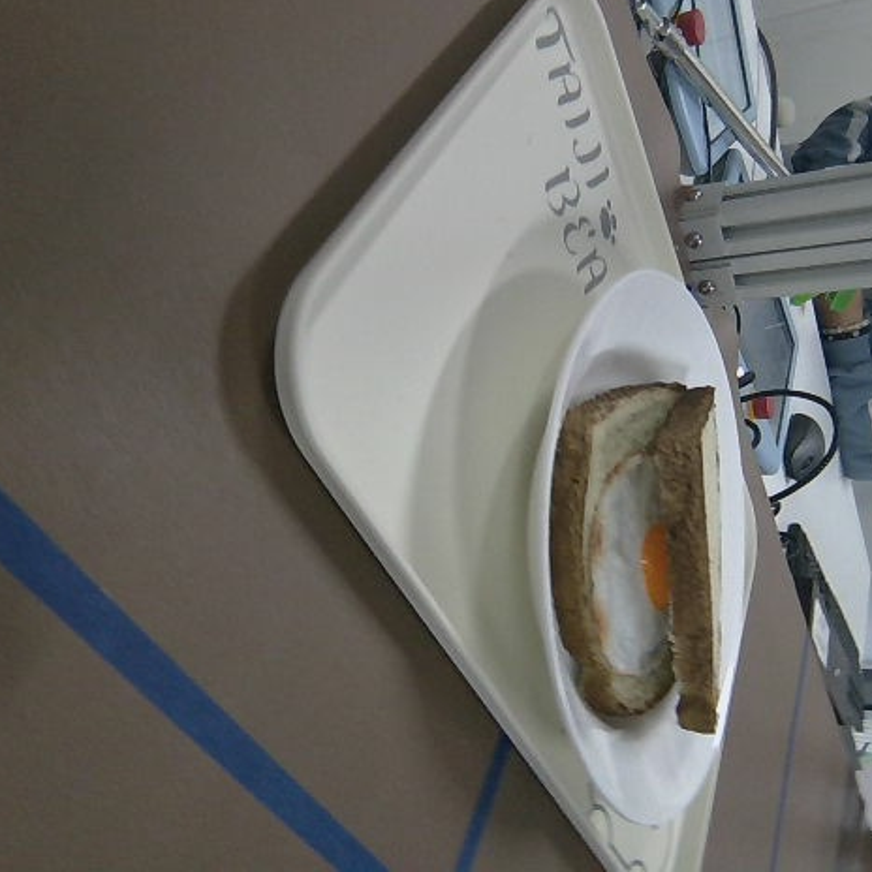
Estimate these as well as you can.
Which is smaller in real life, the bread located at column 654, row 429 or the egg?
The egg.
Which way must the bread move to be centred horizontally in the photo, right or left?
Left.
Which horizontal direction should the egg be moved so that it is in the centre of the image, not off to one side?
Left.
